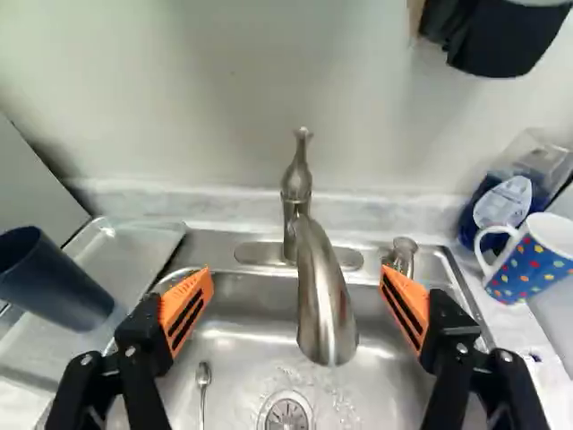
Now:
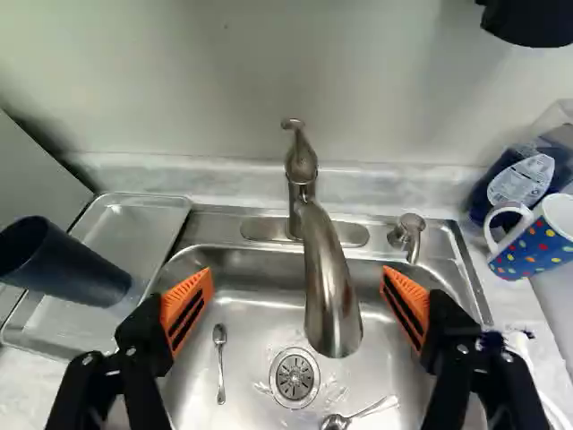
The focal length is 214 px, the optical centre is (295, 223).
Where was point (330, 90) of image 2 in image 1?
[322, 123]
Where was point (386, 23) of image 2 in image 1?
[368, 68]
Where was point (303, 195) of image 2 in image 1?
[297, 214]
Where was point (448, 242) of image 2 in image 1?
[442, 267]
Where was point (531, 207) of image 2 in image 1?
[517, 227]
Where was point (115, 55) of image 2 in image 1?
[131, 89]
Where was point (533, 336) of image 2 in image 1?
[539, 359]
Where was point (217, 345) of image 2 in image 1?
[200, 386]
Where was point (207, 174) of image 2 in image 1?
[205, 199]
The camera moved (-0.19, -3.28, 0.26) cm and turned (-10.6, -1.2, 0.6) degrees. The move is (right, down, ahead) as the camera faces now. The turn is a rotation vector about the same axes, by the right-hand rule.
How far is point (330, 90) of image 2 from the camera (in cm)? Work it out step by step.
Match in image 1: (322, 123)
Lens distortion: small
Corrected for the turn = (322, 123) rotated by (10.6, 1.2, -0.6) degrees = (329, 69)
Disparity in y = 69 - 90 = -21 px
Pixels from centre = 69 - 223 = -154 px
Depth = (focal length * move down - pixels from centre * move ahead) / disparity = (214 * (-3.28) - (-154) * 0.26) / (-21) = (-701.92 - (-40.04)) / (-21) = -661.88 / (-21) = 31.5 cm
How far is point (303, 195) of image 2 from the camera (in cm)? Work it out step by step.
Match in image 1: (297, 214)
Lens distortion: small
Corrected for the turn = (297, 214) rotated by (10.6, 1.2, -0.6) degrees = (301, 174)
Disparity in y = 174 - 195 = -21 px
Pixels from centre = 174 - 223 = -49 px
Depth = (focal length * move down - pixels from centre * move ahead) / disparity = (214 * (-3.28) - (-49) * 0.26) / (-21) = (-701.92 - (-12.74)) / (-21) = -689.18 / (-21) = 32.8 cm
